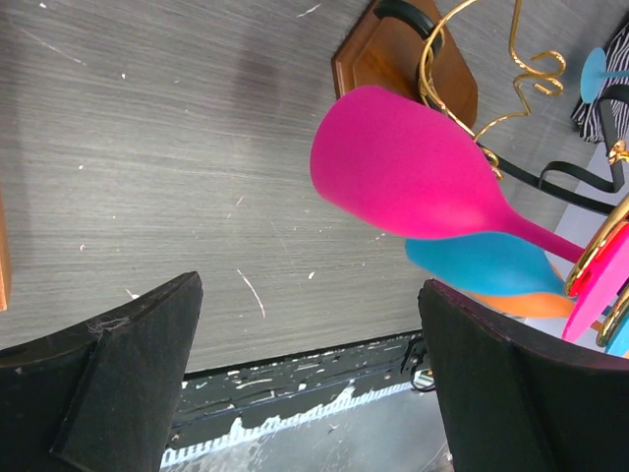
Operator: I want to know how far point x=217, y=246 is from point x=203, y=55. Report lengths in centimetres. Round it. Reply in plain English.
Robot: ~17cm
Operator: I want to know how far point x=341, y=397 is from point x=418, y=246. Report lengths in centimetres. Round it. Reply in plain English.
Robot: Approximately 38cm.
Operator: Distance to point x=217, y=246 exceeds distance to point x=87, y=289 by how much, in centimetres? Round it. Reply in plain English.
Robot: That's about 5cm.
